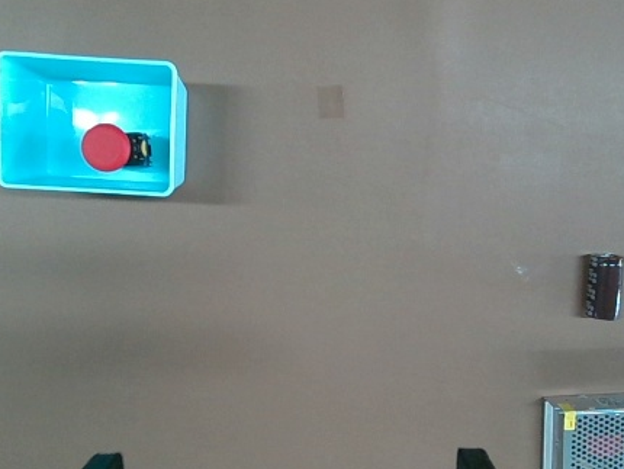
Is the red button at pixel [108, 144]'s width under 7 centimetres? yep
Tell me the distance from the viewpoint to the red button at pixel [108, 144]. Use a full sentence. The red button at pixel [108, 144] is at a depth of 44.6 centimetres.
